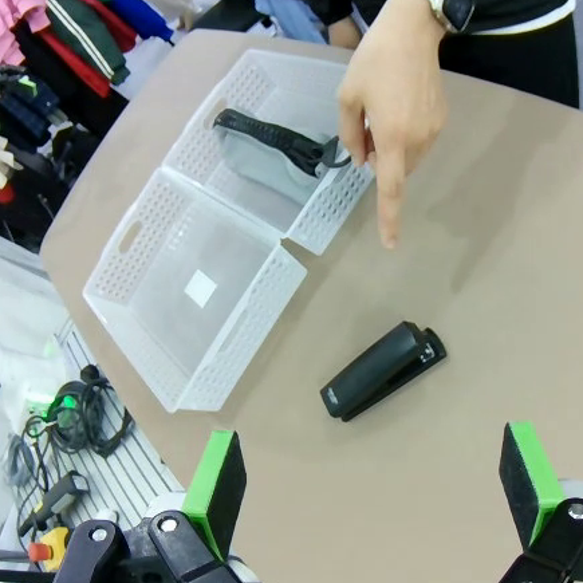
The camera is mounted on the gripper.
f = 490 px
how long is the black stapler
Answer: Along its longest axis, the black stapler measures 12.1 centimeters.
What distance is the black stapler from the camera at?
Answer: The black stapler appears at a camera distance of 41.4 centimeters.
